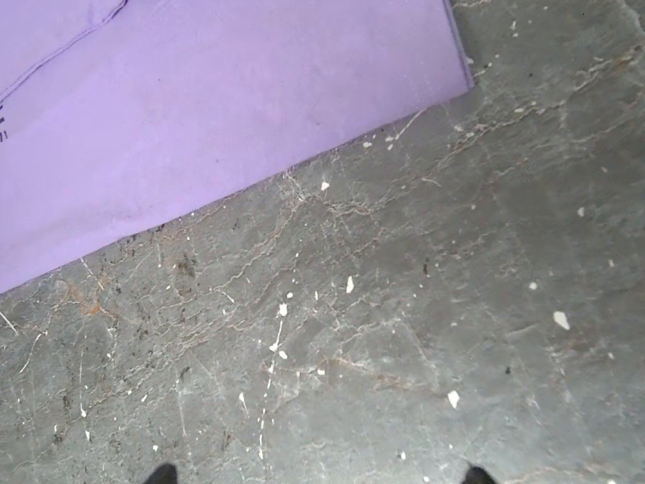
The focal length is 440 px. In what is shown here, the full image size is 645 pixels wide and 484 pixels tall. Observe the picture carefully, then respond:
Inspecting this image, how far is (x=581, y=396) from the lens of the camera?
159mm

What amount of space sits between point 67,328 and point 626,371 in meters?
0.294

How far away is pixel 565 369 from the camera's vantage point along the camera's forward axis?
0.161m

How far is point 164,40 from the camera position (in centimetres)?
25.2

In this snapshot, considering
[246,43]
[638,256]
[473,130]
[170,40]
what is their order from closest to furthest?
[638,256] → [473,130] → [246,43] → [170,40]

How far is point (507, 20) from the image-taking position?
0.571ft

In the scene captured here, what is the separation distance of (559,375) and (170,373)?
188 mm

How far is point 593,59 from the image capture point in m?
0.161

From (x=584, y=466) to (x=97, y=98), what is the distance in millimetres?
307

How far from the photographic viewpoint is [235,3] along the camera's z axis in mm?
231

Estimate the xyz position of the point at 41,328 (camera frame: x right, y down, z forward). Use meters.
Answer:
(-0.183, 0.053, 0.287)

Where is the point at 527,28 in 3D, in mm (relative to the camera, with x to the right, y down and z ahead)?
(81, -79, 171)

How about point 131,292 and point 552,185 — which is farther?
point 131,292

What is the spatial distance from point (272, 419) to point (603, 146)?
177 mm

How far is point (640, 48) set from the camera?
0.155 metres

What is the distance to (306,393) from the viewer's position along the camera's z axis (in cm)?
20.5

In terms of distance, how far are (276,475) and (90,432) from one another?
12.9cm

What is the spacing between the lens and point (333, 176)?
0.203 meters

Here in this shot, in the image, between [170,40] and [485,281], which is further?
[170,40]

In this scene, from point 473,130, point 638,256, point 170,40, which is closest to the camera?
point 638,256

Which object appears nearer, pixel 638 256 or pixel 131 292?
pixel 638 256

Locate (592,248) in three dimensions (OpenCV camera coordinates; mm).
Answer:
(98, 2, 159)

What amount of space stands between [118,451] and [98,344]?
0.059 meters
